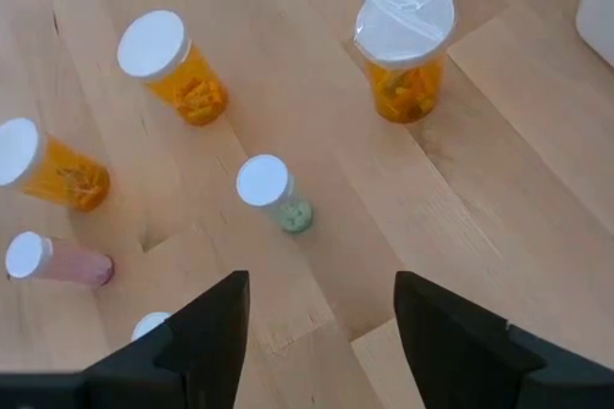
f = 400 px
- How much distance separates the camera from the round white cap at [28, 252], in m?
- From where the picture was taken, the round white cap at [28, 252] is about 0.219 metres away.
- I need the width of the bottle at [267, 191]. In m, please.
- The bottle at [267, 191] is approximately 0.021 metres in width.
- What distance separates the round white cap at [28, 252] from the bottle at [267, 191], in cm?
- As the crow flies, the round white cap at [28, 252] to the bottle at [267, 191] is 14.2 centimetres.
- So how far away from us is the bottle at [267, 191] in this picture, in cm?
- The bottle at [267, 191] sits 18.6 centimetres from the camera.
